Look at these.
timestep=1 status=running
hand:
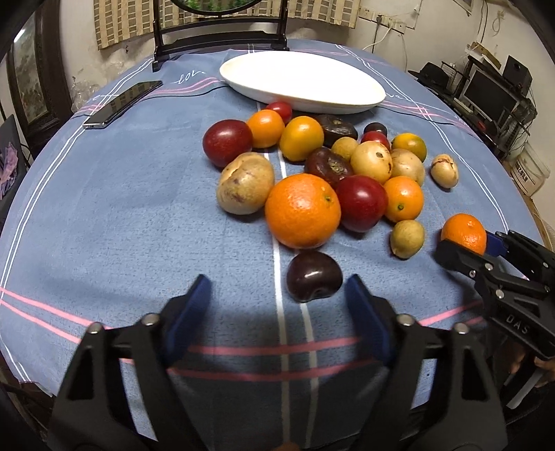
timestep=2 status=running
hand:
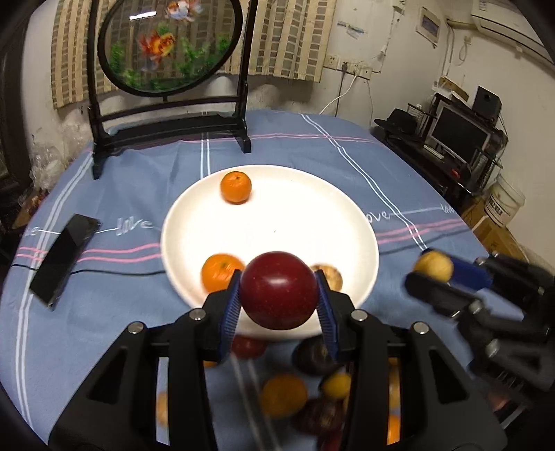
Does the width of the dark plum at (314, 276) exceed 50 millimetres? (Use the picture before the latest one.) No
